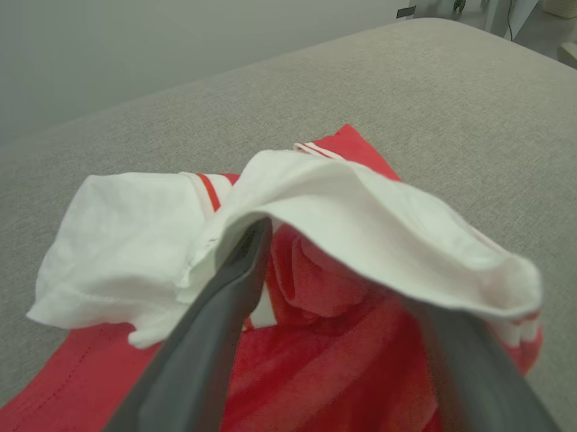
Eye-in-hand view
which nearer the surface at <11, 116> vs the surface at <300, 105>: The surface at <300, 105>
Euclidean the surface at <342, 61>–the surface at <300, 105>: 12.9 cm
camera-to-surface at <109, 172> distance: 23.7 cm
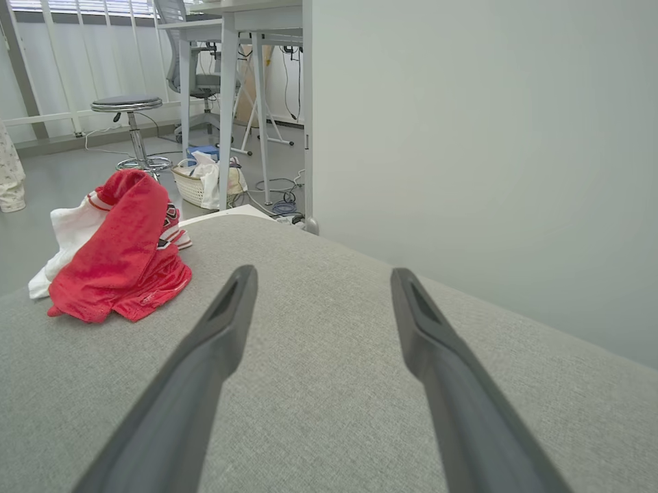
which nearer the crumpled red jersey garment located at <114, 274> vs the pale woven basket located at <193, 192>: The crumpled red jersey garment
Euclidean the white-legged desk located at <227, 103>–the crumpled red jersey garment located at <114, 274>: 97.0 cm
camera-to-white sleeve located at <69, 237> distance: 40.5 cm
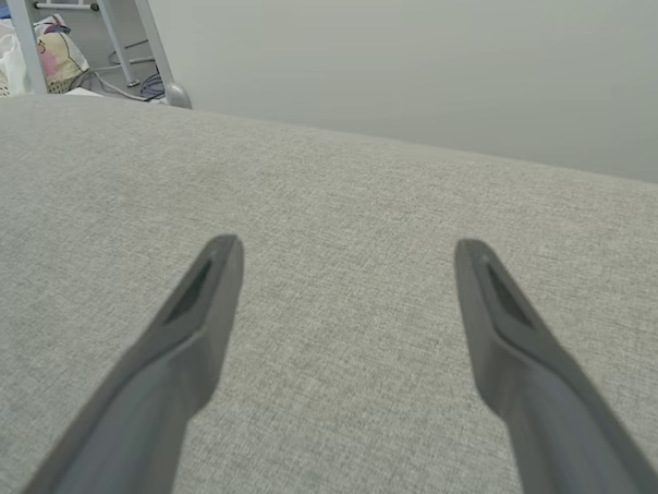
which nearer the surface at <527, 218> vs the surface at <101, 32>: The surface at <527, 218>
Euclidean the surface at <527, 218>–the surface at <126, 302>: 20.3 cm
camera-to-surface at <66, 235> distance: 30.7 cm
